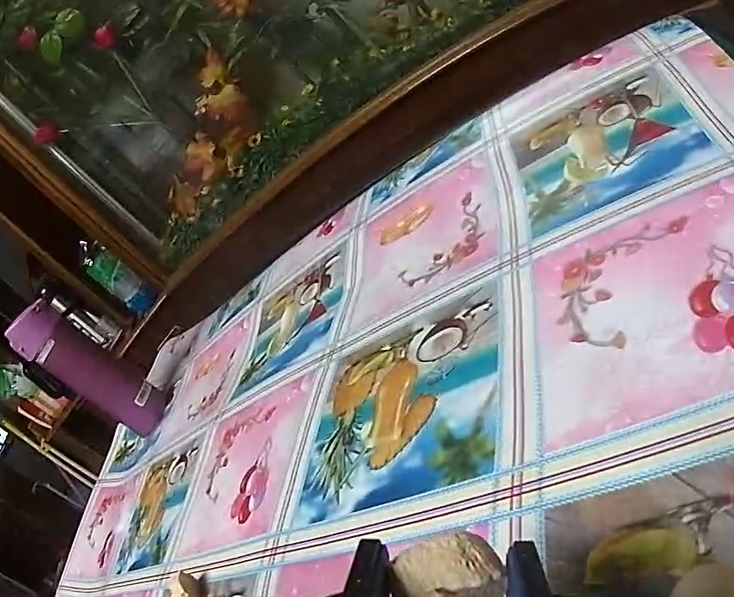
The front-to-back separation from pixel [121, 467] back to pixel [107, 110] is 70 centimetres.
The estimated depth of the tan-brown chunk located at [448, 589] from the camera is 10 centimetres.
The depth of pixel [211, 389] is 51 centimetres.
